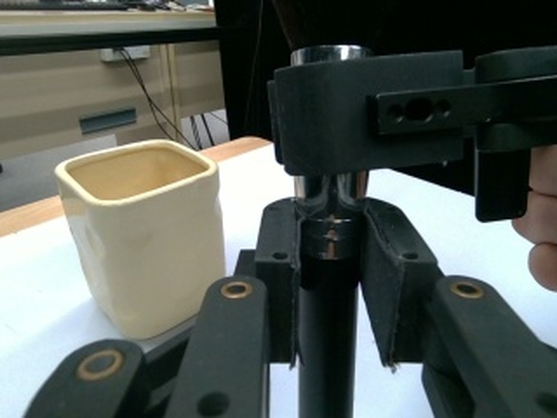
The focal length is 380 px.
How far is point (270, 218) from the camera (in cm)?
9.3
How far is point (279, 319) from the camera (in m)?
0.076
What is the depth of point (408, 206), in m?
0.432
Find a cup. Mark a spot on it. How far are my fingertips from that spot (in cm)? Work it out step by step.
Where the fingertips would meet: pixel (323, 234), depth ≈ 11.4 cm
Cup: pixel (174, 213), depth ≈ 22.0 cm
Ahead = object depth - fingertip depth = 22.0 - 11.4 = 10.6 cm
Right of the fingertips ≈ -7.7 cm
Down from the fingertips ≈ -0.5 cm
Distance = √(ahead² + right² + down²) = √(10.6² + (-7.7)² + (-0.5)²) = 13.1 cm
